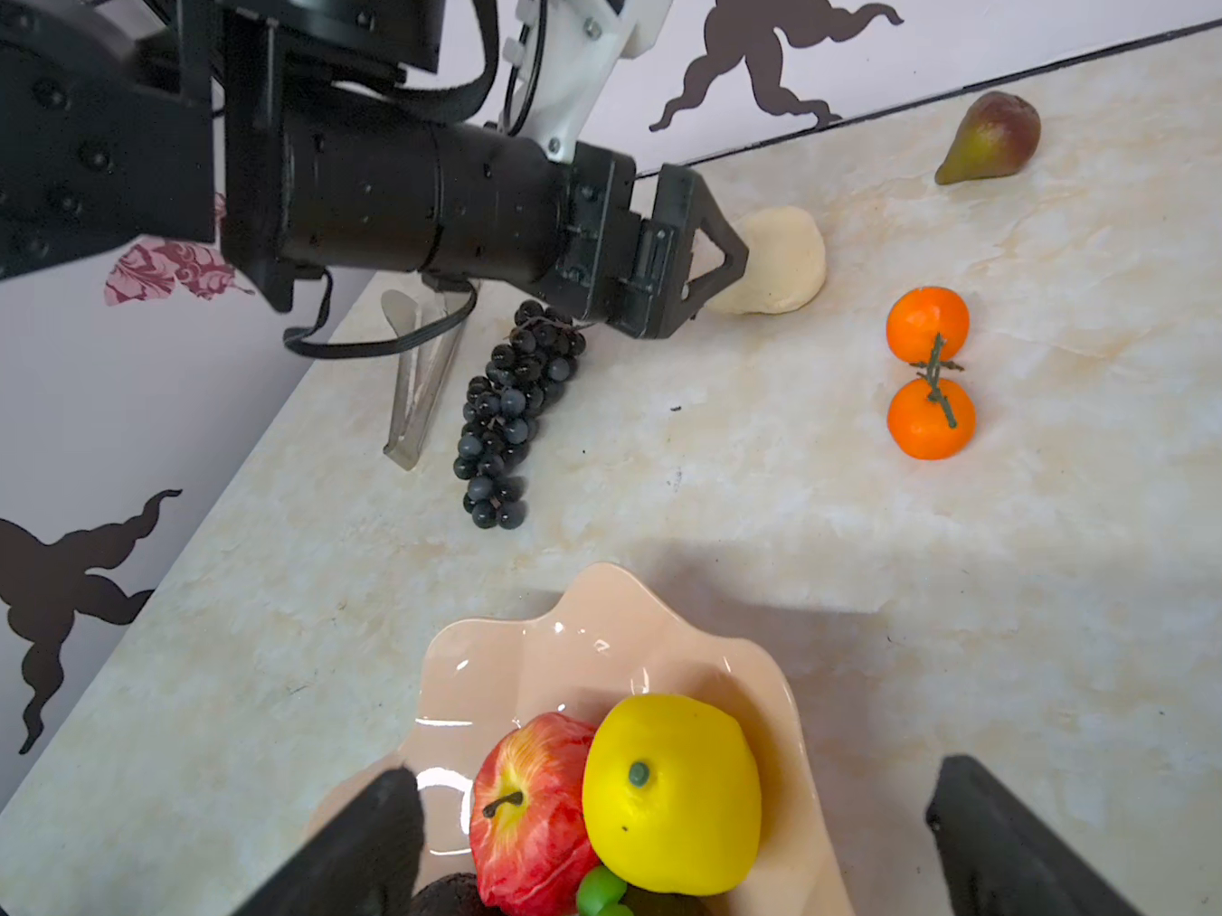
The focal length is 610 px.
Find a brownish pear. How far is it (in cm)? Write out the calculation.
Location: (992, 147)
Edges: (957, 130), (1025, 163)
Apparent span = sqrt((1025 - 957)^2 + (163 - 130)^2) = 76 px
Real span ≈ 4.8 cm
Distance from the camera = focal length * real span / apparent span = 610 * 4.8 / 76 = 38.5 cm
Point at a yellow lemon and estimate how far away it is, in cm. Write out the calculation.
Location: (673, 777)
Edges: (582, 789), (761, 799)
Apparent span = sqrt((761 - 582)^2 + (799 - 789)^2) = 179 px
Real span ≈ 6.1 cm
Distance from the camera = focal length * real span / apparent span = 610 * 6.1 / 179 = 20.8 cm
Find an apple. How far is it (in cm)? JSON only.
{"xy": [534, 855], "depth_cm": 23.1}
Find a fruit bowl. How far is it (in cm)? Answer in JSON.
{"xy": [606, 648], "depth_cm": 30.4}
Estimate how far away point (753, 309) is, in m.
0.434
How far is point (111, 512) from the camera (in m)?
0.629
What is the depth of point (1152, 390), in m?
0.299
